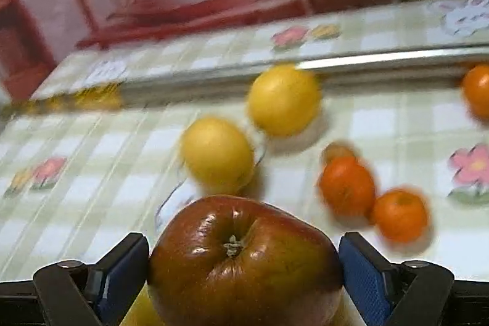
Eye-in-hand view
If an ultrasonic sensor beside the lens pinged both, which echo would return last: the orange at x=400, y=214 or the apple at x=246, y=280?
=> The orange
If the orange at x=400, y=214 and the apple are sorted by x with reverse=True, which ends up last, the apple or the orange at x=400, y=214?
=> The apple
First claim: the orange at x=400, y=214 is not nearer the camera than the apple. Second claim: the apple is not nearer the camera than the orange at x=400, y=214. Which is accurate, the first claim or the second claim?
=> The first claim
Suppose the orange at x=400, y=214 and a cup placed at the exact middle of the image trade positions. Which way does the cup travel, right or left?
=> Right
